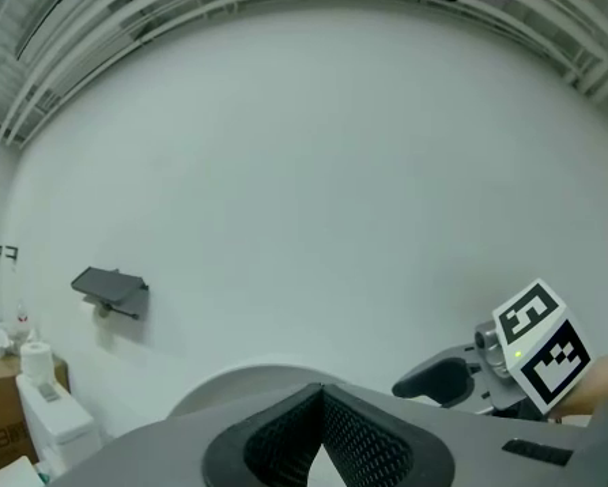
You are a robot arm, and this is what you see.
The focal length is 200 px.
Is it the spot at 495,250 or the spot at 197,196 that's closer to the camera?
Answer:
spot at 495,250
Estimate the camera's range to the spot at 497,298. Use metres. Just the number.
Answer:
0.363
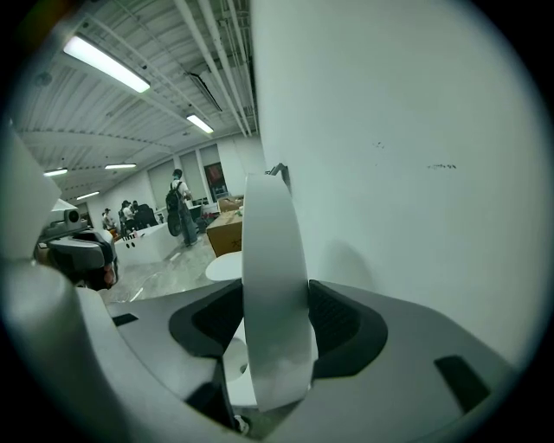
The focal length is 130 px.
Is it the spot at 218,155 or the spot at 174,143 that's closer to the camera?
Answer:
spot at 174,143
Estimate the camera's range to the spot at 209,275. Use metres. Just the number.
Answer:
0.886
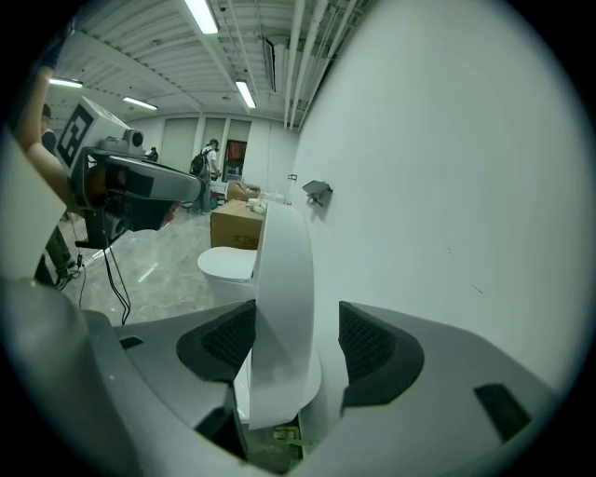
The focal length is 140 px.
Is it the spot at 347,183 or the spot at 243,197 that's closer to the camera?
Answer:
spot at 347,183
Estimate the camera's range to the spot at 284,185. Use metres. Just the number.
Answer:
4.298
